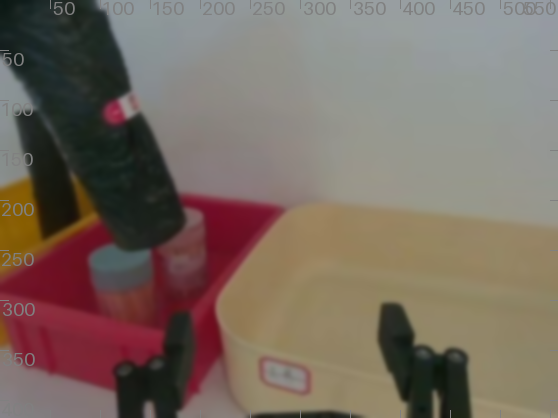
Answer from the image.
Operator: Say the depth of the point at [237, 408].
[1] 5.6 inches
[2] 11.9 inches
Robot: 2
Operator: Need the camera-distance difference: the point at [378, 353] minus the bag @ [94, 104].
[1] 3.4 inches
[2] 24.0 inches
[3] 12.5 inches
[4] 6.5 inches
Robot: 4
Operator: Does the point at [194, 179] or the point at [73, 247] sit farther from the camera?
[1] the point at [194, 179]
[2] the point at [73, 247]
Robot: 1
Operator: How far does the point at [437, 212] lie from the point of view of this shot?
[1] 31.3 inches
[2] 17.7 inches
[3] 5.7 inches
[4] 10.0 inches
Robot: 2
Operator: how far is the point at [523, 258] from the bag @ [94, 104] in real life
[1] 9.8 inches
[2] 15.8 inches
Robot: 2
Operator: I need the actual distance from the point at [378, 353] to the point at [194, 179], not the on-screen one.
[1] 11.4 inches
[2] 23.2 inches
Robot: 1
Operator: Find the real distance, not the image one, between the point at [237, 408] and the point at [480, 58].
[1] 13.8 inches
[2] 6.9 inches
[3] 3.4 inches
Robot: 1
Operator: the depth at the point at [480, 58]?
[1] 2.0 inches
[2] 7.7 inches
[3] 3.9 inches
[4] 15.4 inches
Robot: 4
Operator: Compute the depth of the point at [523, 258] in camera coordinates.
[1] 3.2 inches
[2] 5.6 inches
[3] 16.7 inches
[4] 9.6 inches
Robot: 3
